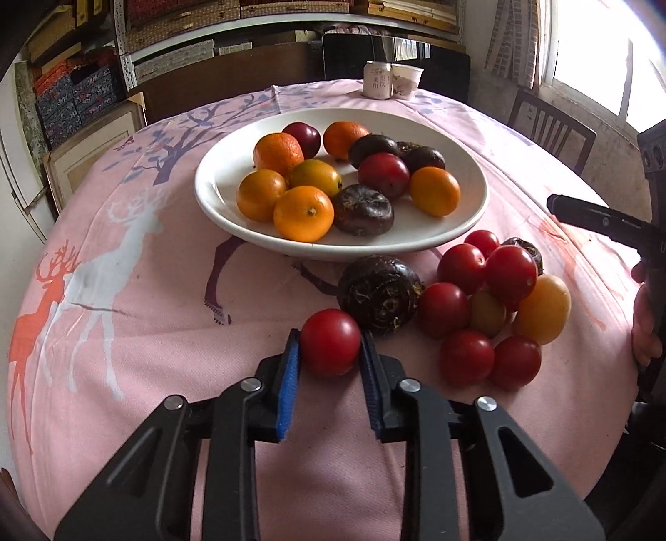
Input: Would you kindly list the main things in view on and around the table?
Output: There are red, orange, yellow and dark fruits, a white plate, a can, a white cup, a pink tablecloth, a chair, a window and shelves.
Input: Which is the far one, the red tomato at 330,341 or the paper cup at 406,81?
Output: The paper cup
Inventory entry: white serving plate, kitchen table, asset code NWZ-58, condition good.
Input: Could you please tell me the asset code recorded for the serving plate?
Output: NWZ-58
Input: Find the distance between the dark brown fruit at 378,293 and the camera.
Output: 11.5 cm
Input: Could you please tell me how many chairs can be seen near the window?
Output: There is one chair near the window.
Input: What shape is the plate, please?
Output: The plate is round.
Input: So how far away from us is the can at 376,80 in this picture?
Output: 43.2 cm
